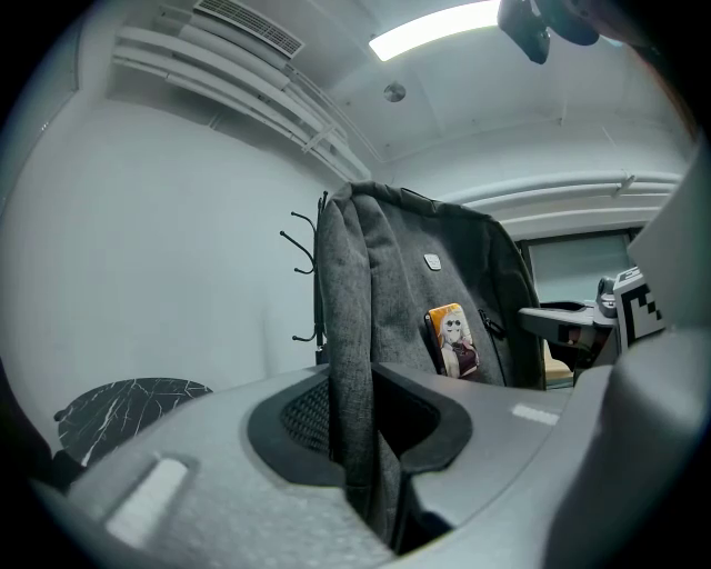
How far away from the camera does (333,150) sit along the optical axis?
5.052 feet

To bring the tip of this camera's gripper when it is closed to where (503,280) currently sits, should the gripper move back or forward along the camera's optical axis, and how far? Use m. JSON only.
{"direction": "forward", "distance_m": 0.065}

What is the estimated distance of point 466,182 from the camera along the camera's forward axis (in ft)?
4.671

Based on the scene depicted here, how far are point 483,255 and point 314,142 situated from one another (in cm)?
175.8

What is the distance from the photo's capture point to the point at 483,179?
1.315 m

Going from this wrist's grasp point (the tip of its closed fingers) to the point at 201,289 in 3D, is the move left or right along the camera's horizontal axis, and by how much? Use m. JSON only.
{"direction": "left", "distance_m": 1.002}

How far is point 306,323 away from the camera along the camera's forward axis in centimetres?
152.0

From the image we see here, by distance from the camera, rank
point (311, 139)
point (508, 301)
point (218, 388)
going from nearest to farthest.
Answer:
point (508, 301) < point (218, 388) < point (311, 139)

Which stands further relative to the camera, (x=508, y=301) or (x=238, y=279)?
(x=238, y=279)

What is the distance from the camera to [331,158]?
60.05 inches

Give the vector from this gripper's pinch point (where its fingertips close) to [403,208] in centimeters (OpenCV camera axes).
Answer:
(4.8, -14.0, 7.2)

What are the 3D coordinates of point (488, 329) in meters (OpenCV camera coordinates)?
(0.153, 0.054, 0.159)

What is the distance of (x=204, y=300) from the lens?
0.872 metres

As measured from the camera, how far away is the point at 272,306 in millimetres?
1272

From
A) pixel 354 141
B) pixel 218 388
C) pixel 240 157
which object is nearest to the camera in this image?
pixel 218 388

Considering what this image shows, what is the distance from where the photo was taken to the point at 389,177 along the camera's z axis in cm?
195.9

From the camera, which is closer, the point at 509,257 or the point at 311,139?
the point at 509,257

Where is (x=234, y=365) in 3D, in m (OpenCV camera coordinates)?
(-0.856, 0.587, 0.969)

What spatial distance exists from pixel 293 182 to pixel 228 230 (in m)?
0.857

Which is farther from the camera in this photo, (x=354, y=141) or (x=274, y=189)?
(x=354, y=141)

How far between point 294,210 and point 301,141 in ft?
2.223

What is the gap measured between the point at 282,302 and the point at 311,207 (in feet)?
3.468

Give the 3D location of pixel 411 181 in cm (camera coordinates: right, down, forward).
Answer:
(67.6, -121.9, 178.6)

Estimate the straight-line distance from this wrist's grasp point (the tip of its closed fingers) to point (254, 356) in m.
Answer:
1.349

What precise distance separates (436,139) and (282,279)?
2.460m

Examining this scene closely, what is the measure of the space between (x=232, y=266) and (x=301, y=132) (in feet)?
4.315

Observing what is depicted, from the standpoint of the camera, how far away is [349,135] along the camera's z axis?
5.009ft
